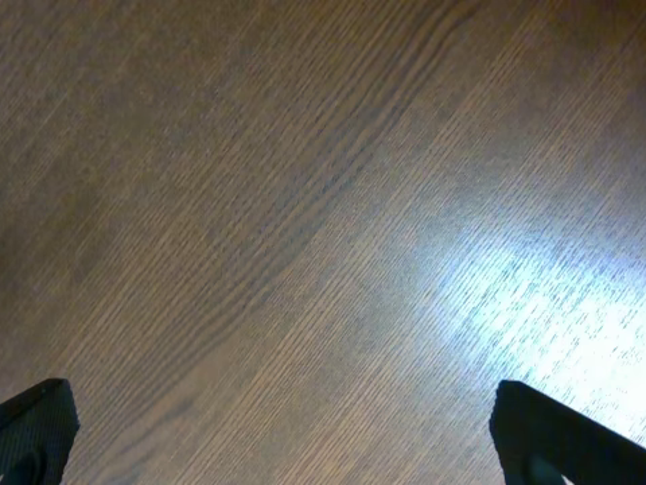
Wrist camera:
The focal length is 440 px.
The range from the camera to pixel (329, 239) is 24.4 centimetres.
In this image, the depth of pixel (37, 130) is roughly 21.1 centimetres.
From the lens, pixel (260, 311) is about 23.9 centimetres away.
